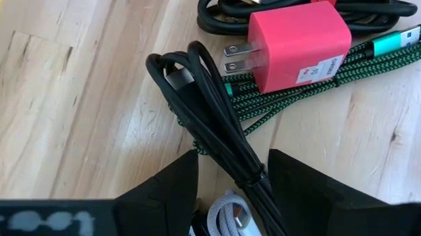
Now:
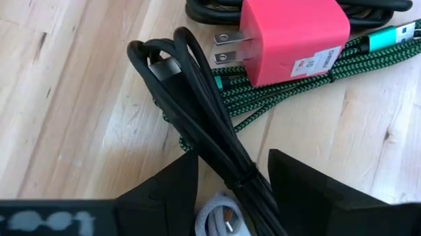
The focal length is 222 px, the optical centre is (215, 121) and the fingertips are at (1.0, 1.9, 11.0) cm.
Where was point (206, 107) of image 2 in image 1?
[217, 113]
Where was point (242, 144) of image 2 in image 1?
[251, 147]
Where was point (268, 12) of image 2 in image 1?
[273, 25]
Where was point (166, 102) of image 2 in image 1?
[180, 108]
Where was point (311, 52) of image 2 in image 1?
[315, 61]
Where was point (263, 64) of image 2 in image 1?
[270, 73]
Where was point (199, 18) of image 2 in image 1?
[210, 29]
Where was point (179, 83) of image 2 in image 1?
[192, 91]
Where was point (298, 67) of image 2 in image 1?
[303, 75]
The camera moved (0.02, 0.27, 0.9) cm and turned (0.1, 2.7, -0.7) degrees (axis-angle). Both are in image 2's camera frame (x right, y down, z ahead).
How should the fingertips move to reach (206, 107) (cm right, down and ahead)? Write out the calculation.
In image 1: (217, 113)
Lens distortion: small
Without the rotation = (217, 113) rotated by (-0.1, -2.7, 0.7) degrees = (207, 113)
Parallax in y = 113 − 107 = 6 px, too small to triangulate
Estimated depth ≈ 10.6 cm
Right of the camera = (x − centre x) × depth ÷ focal length = (206 − 215) × 10.6 ÷ 222 = -0.4 cm
Down from the camera = (y − centre y) × depth ÷ focal length = (107 − 121) × 10.6 ÷ 222 = -0.7 cm
Offset = (right, down, depth) − fingertips = (-0.4, -0.7, 10.6) − (1.0, 1.9, 11.0) = (-1.4, -2.6, -0.4) cm
Between the fingers? no
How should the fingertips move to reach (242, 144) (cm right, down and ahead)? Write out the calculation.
In image 1: (251, 147)
Lens distortion: small
Without the rotation = (251, 147) rotated by (-0.1, -2.7, 0.7) degrees = (240, 148)
Parallax in y = 148 − 144 = 4 px, too small to triangulate
Estimated depth ≈ 11.7 cm
Right of the camera = (x − centre x) × depth ÷ focal length = (242 − 215) × 11.7 ÷ 222 = 1.4 cm
Down from the camera = (y − centre y) × depth ÷ focal length = (144 − 121) × 11.7 ÷ 222 = 1.2 cm
Offset = (right, down, depth) − fingertips = (1.4, 1.2, 11.7) − (1.0, 1.9, 11.0) = (0.4, -0.7, 0.7) cm
Between the fingers? maybe
